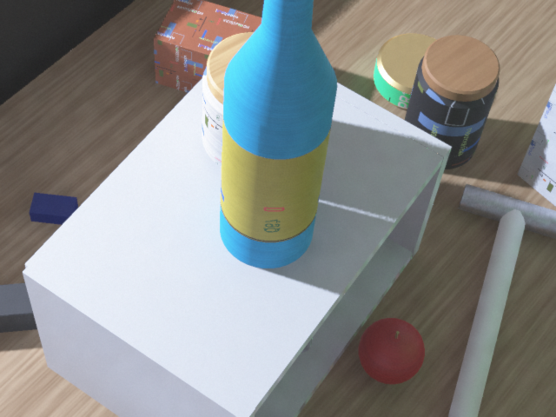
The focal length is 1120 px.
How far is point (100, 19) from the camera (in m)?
1.28
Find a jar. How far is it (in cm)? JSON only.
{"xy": [454, 94], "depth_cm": 105.8}
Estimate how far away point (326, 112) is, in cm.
74.0
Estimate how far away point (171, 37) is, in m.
1.14
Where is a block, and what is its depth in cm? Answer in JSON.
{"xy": [52, 208], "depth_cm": 108.9}
